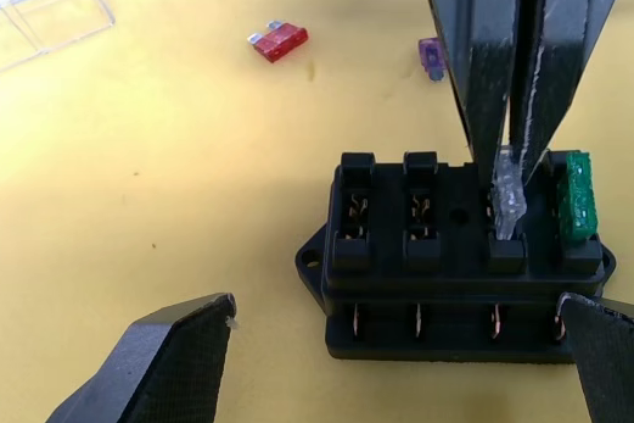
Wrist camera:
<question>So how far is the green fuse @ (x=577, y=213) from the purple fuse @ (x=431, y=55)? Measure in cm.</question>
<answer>around 9.4 cm</answer>
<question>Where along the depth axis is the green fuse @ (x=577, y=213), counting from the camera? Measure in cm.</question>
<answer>around 9.7 cm</answer>
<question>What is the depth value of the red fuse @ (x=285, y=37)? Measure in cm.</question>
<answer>around 17.9 cm</answer>
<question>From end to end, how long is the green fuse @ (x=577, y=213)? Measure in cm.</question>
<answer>around 1.9 cm</answer>
